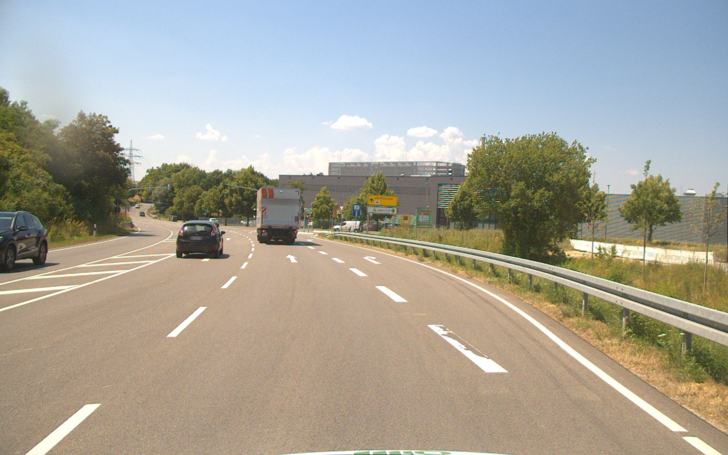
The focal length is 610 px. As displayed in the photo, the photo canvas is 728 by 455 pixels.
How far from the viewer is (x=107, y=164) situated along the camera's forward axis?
5624cm

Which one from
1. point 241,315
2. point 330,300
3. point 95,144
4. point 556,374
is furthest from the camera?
point 95,144

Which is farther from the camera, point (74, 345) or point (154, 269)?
point (154, 269)

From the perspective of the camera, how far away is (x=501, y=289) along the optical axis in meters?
15.3

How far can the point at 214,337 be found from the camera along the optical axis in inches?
319

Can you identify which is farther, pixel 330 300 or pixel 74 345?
pixel 330 300

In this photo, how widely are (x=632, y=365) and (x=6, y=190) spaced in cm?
3870

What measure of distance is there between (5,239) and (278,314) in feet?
38.3

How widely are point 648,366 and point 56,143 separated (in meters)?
51.6

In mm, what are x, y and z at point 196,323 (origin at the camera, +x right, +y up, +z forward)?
(-2605, -1419, 9178)

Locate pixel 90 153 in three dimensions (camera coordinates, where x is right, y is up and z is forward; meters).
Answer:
(-26.21, 6.31, 57.52)

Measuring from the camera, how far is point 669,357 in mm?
6933

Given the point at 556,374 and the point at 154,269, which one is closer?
the point at 556,374

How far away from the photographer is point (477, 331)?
8.99 meters

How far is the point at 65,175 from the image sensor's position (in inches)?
1995

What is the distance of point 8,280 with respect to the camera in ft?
49.5

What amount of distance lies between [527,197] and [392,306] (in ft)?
77.2

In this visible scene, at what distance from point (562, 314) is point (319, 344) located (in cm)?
500

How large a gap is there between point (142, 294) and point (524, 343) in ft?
26.5

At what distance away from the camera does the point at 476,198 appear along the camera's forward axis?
39046 millimetres

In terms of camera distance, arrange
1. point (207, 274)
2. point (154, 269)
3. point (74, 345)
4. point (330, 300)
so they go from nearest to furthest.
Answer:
point (74, 345) < point (330, 300) < point (207, 274) < point (154, 269)

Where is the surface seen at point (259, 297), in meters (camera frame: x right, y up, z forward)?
(-2.28, -1.44, 12.56)

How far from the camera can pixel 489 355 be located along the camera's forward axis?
741 cm
